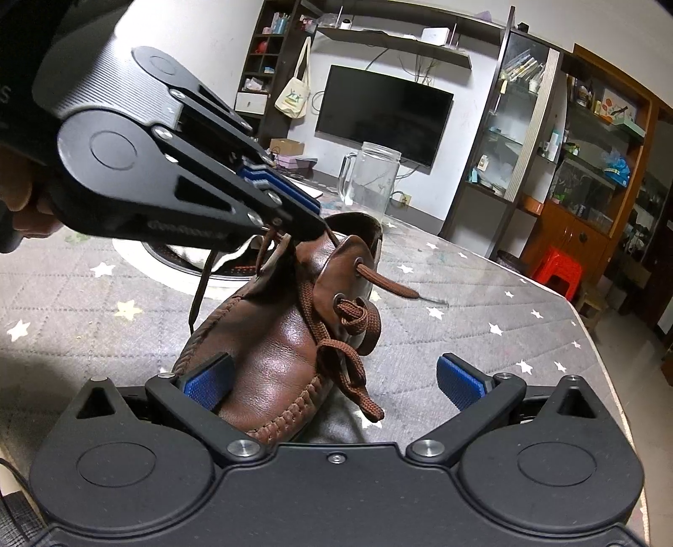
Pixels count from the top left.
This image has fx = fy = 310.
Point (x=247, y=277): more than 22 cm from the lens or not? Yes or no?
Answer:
Yes
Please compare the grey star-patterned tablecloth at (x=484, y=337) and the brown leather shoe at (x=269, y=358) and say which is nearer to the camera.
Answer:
The brown leather shoe
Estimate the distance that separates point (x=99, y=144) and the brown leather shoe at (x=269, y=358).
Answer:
12.5 cm
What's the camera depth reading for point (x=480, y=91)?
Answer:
178.1 cm
